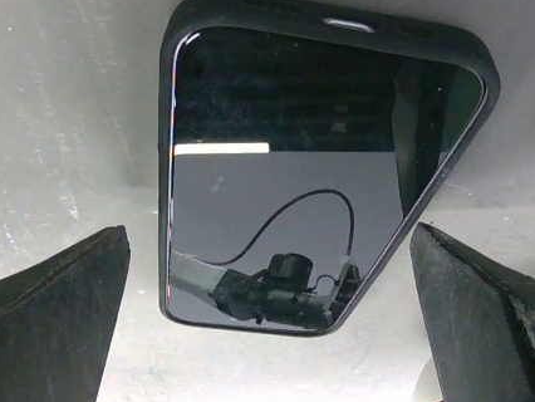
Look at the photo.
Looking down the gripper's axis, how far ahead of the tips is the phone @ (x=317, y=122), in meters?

approx. 0.005 meters

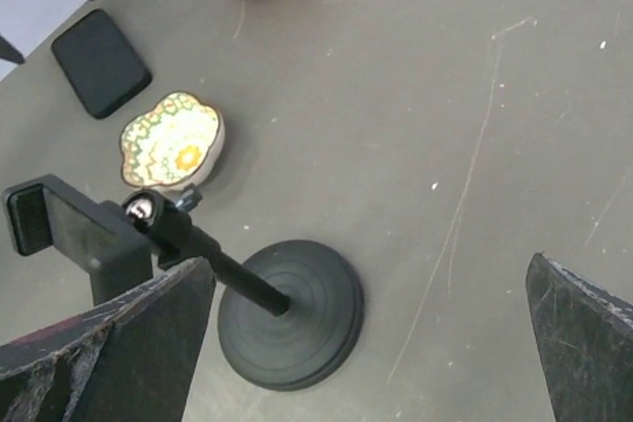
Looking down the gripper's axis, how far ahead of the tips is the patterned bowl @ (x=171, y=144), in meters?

approx. 0.278 meters

